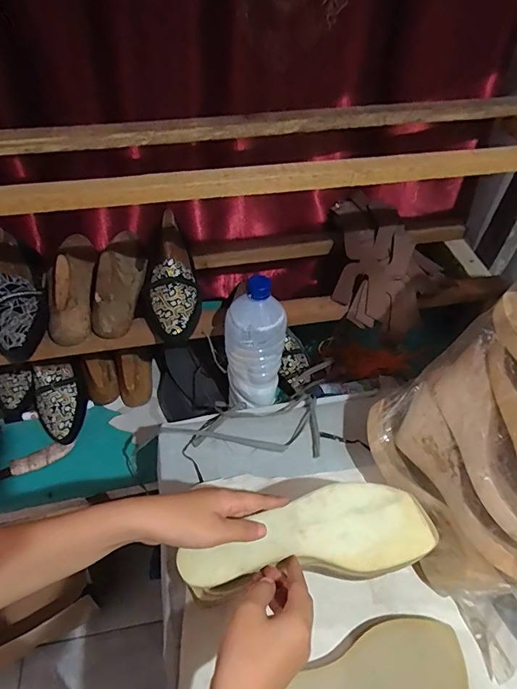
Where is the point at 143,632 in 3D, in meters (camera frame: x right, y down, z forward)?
(-0.278, 0.697, 1.064)

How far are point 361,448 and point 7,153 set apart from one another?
0.604m

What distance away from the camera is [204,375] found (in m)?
0.769

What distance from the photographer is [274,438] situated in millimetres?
604

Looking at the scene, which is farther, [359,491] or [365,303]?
[365,303]

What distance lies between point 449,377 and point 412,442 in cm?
9.2

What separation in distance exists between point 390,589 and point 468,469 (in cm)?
16.7

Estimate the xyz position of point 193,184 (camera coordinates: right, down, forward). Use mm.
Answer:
(-70, -173, 477)

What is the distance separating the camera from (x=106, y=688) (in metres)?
0.990

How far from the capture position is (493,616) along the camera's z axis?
47.7 cm

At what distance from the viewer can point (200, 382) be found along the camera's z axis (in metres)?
0.767

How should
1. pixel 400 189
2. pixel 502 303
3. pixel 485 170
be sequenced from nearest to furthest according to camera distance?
pixel 502 303
pixel 485 170
pixel 400 189

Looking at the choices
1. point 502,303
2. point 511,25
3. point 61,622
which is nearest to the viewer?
point 502,303

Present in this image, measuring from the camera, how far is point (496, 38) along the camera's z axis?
0.663 meters

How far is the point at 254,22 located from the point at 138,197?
397 mm

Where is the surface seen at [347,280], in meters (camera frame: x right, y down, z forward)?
(0.147, -0.106, 0.728)

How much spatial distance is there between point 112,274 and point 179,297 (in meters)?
0.101

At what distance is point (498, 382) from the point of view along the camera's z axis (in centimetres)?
42.7

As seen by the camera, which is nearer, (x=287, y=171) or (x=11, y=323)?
(x=287, y=171)

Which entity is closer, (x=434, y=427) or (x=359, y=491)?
(x=359, y=491)

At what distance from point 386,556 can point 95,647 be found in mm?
953

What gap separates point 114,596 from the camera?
1099 millimetres

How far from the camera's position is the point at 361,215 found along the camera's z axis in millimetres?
800
